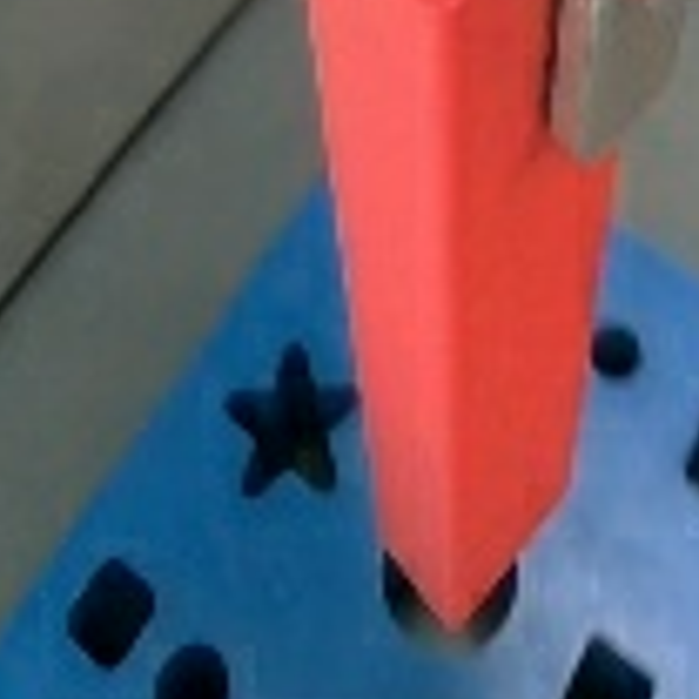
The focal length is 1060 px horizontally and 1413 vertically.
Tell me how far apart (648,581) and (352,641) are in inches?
3.65

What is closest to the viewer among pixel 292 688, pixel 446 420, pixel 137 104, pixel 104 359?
pixel 446 420

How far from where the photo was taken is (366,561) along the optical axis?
1.112 feet

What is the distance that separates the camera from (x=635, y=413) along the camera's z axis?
350 millimetres

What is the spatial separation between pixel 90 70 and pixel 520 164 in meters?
0.35

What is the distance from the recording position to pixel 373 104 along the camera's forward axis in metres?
0.14

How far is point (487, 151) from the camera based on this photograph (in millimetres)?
139

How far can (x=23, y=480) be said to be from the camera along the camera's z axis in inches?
16.42

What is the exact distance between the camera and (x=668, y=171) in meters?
0.45

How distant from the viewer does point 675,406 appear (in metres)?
0.35

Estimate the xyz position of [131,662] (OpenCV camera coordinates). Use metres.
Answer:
(-0.065, 0.070, 0.332)

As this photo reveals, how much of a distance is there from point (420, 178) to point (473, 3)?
2.4 centimetres

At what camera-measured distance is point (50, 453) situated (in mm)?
421

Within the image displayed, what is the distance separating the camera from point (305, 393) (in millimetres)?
389

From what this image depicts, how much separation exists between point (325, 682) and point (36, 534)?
0.14 m

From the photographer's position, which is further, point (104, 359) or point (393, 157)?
point (104, 359)

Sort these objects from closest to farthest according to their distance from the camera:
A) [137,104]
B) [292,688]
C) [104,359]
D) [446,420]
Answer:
[446,420], [292,688], [104,359], [137,104]

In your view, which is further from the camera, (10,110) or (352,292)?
(10,110)

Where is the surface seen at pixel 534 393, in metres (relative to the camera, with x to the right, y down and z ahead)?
(0.035, 0.006, 0.198)

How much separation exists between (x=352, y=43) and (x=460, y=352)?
46 mm

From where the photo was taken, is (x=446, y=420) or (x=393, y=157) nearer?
(x=393, y=157)

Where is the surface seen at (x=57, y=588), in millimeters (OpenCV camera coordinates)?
(-90, 55, 344)
